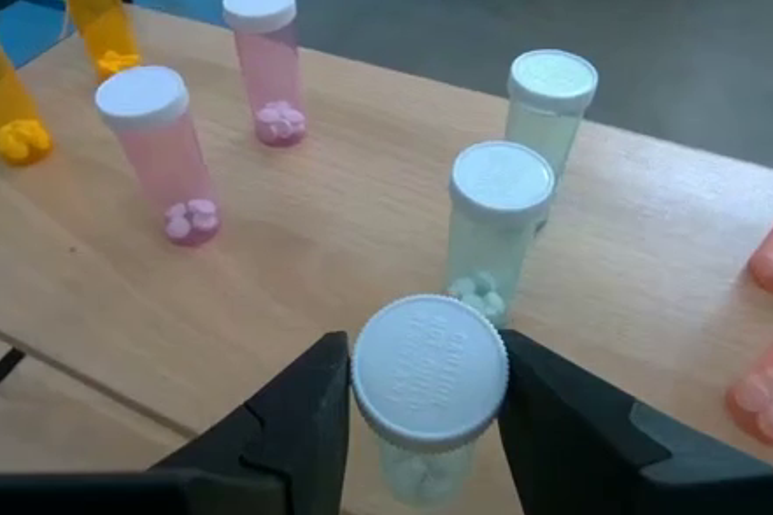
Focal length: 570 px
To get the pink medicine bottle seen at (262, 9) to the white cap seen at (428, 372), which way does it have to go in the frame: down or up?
down
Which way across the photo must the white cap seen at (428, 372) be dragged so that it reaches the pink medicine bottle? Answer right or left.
left
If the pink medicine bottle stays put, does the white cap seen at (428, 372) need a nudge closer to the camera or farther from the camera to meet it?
farther
